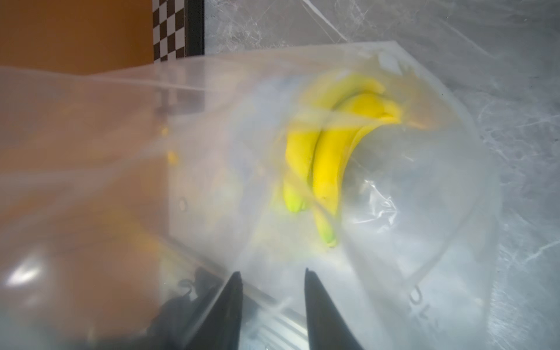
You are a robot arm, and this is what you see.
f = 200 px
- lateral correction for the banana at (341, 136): 7 cm right
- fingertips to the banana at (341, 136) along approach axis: 16 cm
